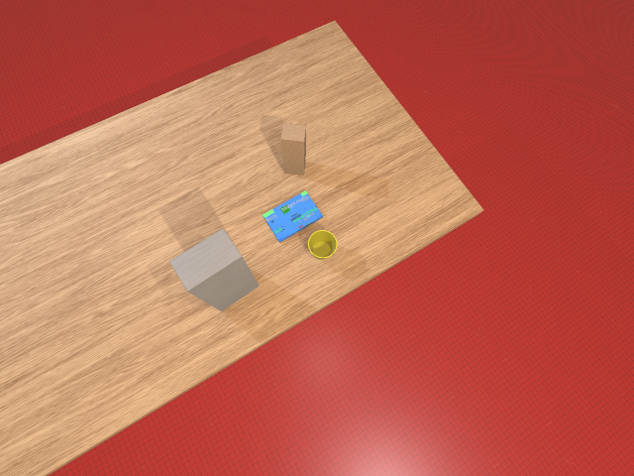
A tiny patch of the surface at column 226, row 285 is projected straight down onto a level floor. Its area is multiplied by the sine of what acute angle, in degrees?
0

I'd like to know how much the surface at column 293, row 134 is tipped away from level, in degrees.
1

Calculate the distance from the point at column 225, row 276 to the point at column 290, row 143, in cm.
24.6

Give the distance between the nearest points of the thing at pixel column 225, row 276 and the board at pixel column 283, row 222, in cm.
6.9

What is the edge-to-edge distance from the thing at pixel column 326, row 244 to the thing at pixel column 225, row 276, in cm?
9.8

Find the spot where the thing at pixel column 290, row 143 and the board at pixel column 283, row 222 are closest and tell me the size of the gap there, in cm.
3.5

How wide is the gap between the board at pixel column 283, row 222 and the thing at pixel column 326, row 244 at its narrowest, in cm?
3.2

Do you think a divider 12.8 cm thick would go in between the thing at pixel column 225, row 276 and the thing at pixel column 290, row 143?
Yes

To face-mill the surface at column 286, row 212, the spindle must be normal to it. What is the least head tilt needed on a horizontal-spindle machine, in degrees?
90

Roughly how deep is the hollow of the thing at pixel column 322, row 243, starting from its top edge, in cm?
3.6

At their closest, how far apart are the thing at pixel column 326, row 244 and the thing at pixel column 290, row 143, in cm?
12.6

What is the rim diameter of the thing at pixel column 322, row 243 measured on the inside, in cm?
4.5

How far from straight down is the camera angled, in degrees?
18

